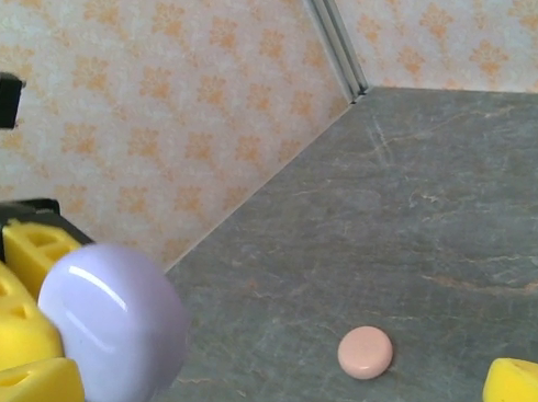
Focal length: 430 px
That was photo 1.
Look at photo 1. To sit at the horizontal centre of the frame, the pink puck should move left.
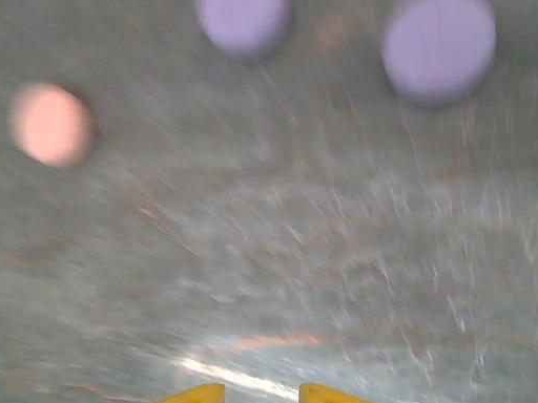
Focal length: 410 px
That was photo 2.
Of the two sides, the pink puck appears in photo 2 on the left.
